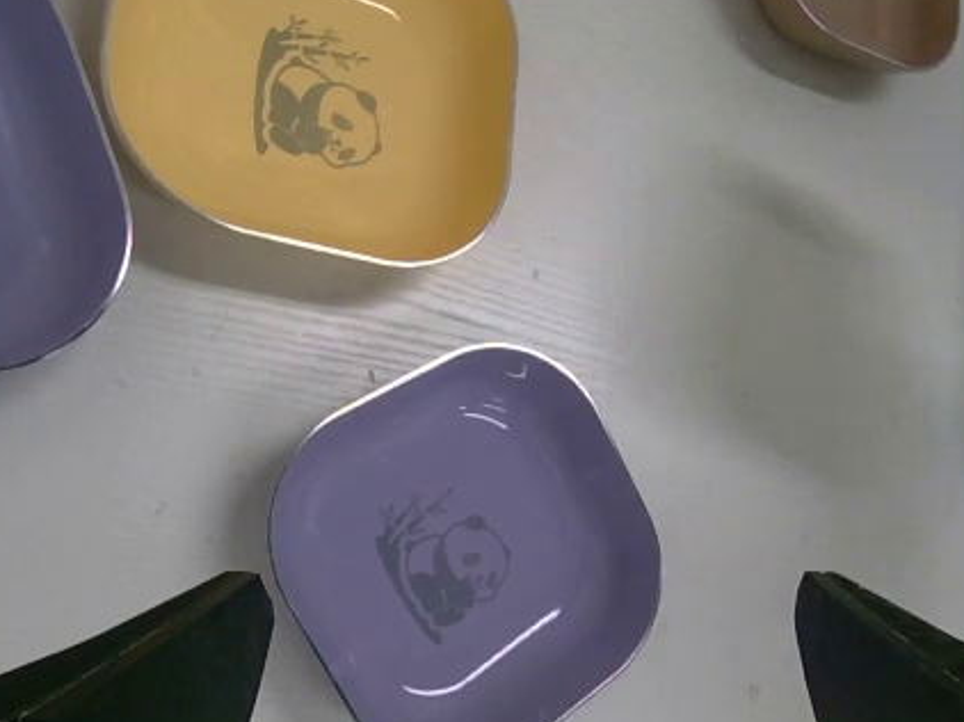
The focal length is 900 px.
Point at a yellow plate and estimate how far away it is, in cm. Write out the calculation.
Position in the image: (311, 85)
Edge pixels: (108, 98), (512, 98)
Apparent size = 512 - 108 = 404 px
Real size ≈ 14.2 cm
Distance from the camera = focal length × real size / apparent size = 900 × 14.2 / 404 = 31.6 cm
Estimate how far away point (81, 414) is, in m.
0.29
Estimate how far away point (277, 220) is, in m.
0.32
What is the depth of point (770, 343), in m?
0.45
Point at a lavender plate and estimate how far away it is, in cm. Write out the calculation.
Position in the image: (462, 538)
Edge pixels: (380, 392), (557, 720)
Apparent size = √((557 - 380)² + (720 - 392)²) = 373 px
Real size ≈ 14.0 cm
Distance from the camera = focal length × real size / apparent size = 900 × 14.0 / 373 = 33.8 cm
